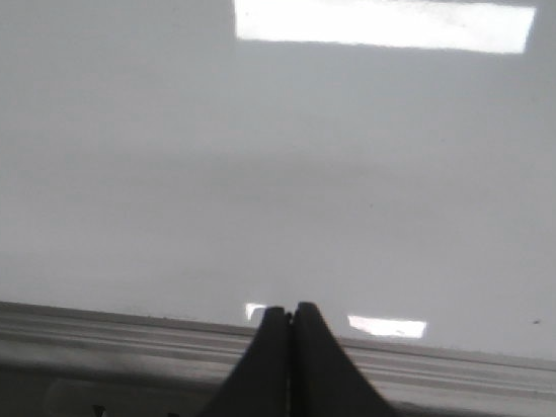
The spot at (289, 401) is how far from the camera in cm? around 9.1 cm
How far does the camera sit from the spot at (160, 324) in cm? around 17.9 cm
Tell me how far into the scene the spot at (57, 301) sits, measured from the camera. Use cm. around 18.8 cm
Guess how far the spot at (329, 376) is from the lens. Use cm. around 8.2 cm
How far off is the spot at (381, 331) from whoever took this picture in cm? around 18.2 cm
